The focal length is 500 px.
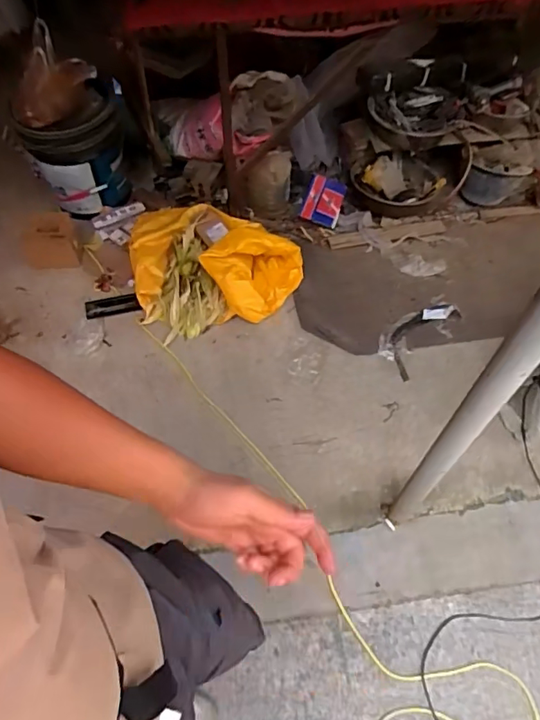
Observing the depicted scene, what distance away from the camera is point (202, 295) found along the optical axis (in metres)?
1.789

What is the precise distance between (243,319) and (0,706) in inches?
59.54

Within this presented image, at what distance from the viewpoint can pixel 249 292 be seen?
5.613 ft

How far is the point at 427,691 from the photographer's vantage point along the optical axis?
127.2 cm

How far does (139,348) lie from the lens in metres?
1.741

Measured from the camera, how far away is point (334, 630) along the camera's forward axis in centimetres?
134.2

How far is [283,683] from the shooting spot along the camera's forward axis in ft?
4.228

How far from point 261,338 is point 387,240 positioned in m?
0.641

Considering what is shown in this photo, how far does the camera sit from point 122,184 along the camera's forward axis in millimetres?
2010

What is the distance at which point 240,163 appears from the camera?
1862 millimetres

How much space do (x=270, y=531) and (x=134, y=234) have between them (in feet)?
5.349

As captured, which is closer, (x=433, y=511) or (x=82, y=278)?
(x=433, y=511)

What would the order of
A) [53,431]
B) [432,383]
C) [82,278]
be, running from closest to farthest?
1. [53,431]
2. [432,383]
3. [82,278]

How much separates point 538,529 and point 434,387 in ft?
1.658

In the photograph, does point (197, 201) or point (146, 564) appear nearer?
point (146, 564)

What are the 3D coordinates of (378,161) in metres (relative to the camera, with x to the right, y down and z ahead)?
(0.409, -0.752, 1.899)

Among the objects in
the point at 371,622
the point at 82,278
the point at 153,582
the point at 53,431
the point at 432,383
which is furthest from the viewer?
the point at 82,278

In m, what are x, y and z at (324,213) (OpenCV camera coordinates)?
(0.209, -0.565, 1.931)

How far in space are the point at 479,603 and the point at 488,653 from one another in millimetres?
119

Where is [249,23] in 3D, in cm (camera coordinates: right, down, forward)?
(-5.5, -88.0, 131.4)

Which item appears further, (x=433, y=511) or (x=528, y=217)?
(x=528, y=217)

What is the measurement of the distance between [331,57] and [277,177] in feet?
1.466

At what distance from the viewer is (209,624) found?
0.729 metres
